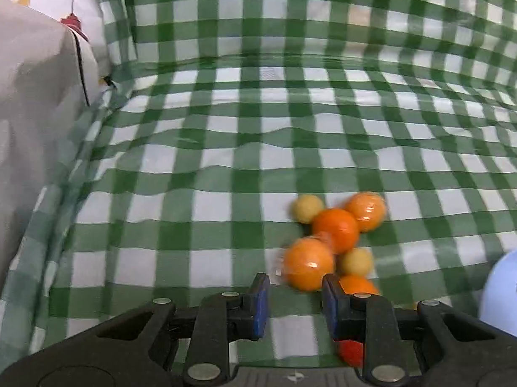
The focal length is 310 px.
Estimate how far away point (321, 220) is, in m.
0.25
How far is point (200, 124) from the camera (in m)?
0.33
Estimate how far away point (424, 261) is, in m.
0.27
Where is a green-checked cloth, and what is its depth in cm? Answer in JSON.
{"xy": [457, 71], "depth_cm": 46.5}
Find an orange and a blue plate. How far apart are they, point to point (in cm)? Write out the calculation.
Orange: at (333, 225), depth ≈ 24.7 cm
Blue plate: at (504, 309), depth ≈ 23.2 cm
Offset in the image plane ≈ 18.1 cm
Depth offset = 24.7 − 23.2 = 1.5 cm
Distance = √(offset in the image plane² + depth offset²) = √(18.1² + 1.5²) = 18.2 cm
